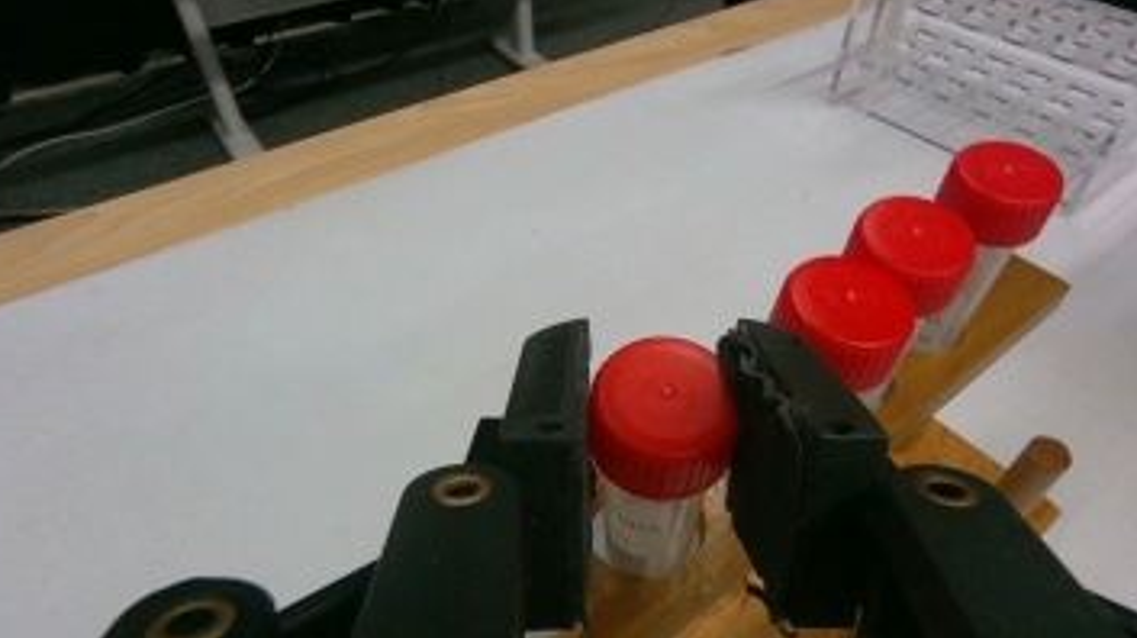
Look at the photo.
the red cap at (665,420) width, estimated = 1.7 cm
